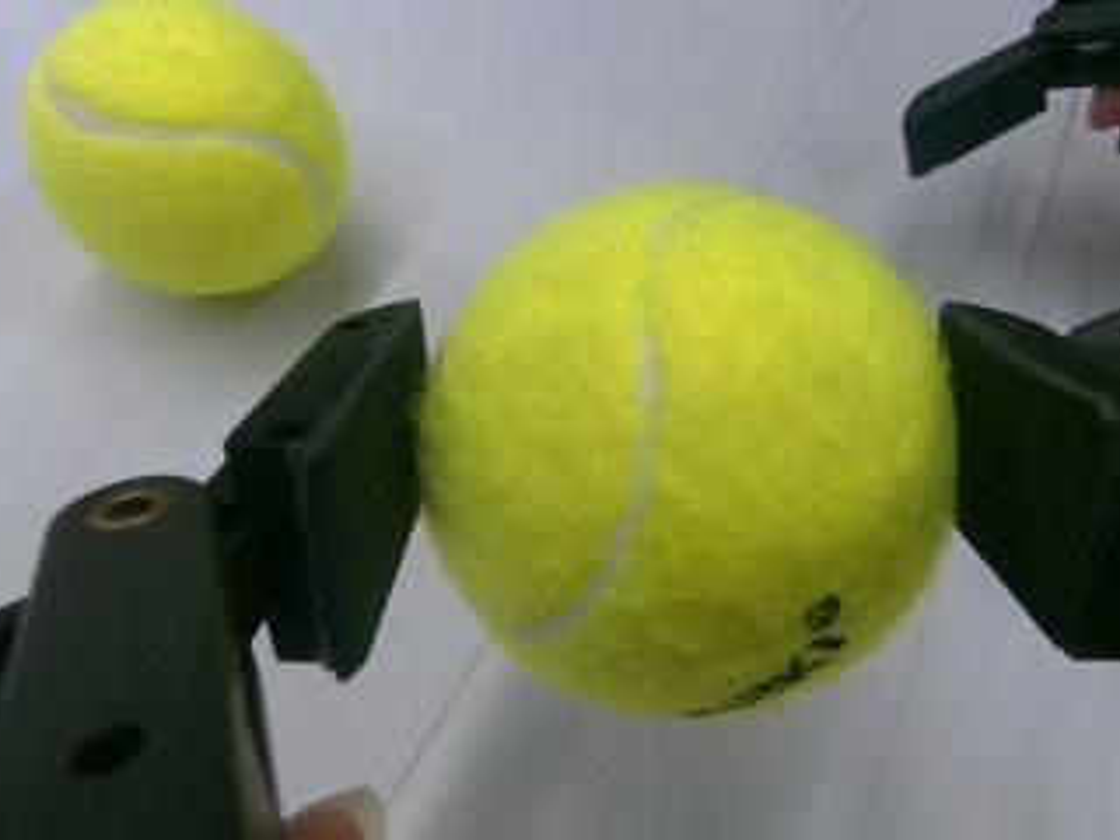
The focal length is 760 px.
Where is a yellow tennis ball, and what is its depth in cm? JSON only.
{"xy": [687, 421], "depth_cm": 7.8}
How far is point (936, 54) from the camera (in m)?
0.306
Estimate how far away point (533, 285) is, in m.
0.088
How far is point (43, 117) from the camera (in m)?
0.152
